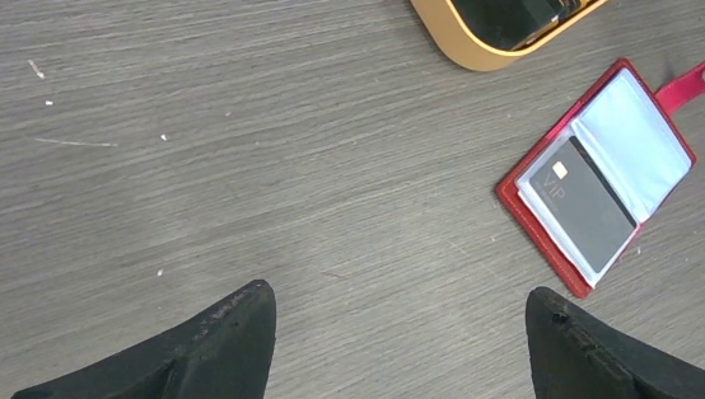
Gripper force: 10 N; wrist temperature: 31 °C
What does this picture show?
A robot gripper's two dark fingers are over a grey wood-grain surface with an open red card holder and part of a yellow-orange container on it.
What distance is the surface at (229, 219) from the camera at? Measure in meters.
0.315
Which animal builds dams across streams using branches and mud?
The beaver.
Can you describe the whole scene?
A grey wood-grain surface fills most of the view, with a few small white specks scattered on it. On the right lies an open red card holder with a dark card marked VIP in a clear sleeve, and a yellow-orange container with dark contents is partly visible at the top. Two black gripper fingers reach in from the bottom edge.
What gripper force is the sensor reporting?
The gripper force is 10 N.
Is the surface at (45, 154) set back farther from the camera than the card holder at (600, 178)?
No
